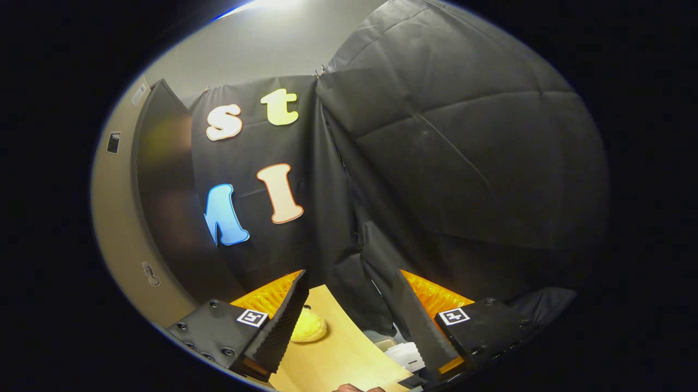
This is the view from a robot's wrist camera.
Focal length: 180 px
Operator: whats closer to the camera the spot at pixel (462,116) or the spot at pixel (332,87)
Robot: spot at pixel (462,116)
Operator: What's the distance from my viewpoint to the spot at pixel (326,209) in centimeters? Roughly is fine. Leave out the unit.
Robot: 85
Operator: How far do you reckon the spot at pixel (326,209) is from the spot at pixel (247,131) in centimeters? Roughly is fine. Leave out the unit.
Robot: 59
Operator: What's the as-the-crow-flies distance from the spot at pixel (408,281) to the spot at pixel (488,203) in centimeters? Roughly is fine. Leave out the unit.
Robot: 28
